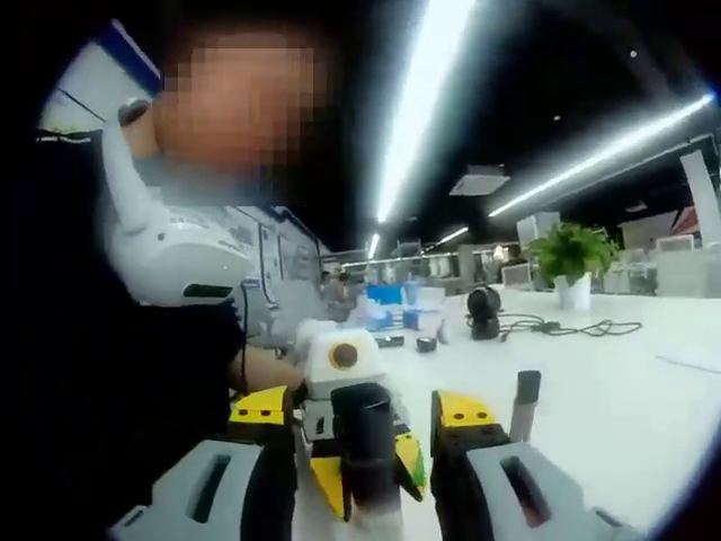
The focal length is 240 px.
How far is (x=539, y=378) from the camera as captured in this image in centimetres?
16.4

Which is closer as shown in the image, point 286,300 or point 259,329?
point 286,300

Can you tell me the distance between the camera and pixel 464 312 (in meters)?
0.976

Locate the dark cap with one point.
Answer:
[363, 434]

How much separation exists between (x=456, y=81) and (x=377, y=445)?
2.440 m

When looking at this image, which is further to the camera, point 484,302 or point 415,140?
point 415,140

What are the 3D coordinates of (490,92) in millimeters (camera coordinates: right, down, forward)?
(1151, -1780, 1574)

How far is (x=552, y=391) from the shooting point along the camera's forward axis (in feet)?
0.771

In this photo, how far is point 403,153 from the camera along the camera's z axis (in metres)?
2.669

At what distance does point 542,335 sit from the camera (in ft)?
1.539

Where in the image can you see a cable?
(558,329)

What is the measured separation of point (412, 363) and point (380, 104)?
2274mm

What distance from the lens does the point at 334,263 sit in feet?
17.961

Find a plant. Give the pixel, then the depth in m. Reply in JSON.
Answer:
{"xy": [572, 254], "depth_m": 0.567}

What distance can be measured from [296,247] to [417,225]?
284.6 centimetres

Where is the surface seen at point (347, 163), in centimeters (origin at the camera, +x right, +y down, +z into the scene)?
(-32.5, -152.2, 295.5)

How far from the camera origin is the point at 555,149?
221.6 cm

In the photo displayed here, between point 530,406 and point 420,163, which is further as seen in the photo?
point 420,163

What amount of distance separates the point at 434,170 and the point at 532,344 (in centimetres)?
336.2

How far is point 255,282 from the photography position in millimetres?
2386
